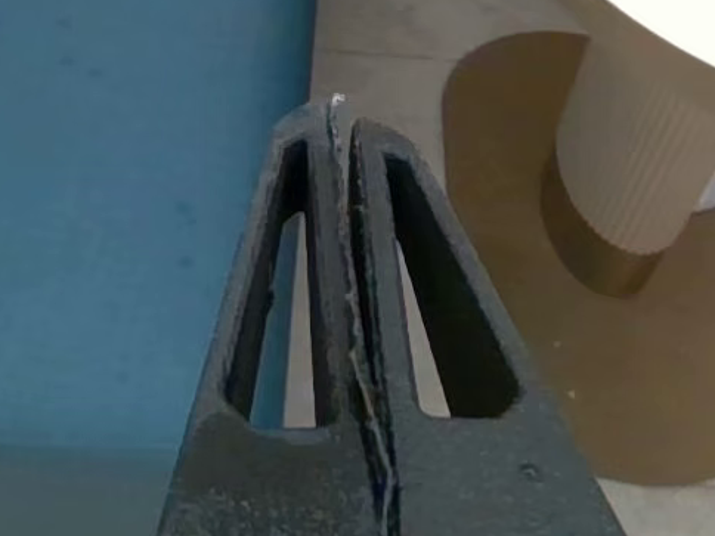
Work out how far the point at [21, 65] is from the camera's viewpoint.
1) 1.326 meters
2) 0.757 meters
2)
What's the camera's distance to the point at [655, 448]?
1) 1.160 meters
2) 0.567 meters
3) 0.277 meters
1)
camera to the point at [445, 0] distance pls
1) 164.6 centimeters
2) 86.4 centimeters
1)
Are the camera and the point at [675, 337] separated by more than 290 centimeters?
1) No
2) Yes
1)
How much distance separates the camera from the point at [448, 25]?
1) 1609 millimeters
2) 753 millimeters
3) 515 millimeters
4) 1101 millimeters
1)
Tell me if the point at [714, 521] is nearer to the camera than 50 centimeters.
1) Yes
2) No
2)
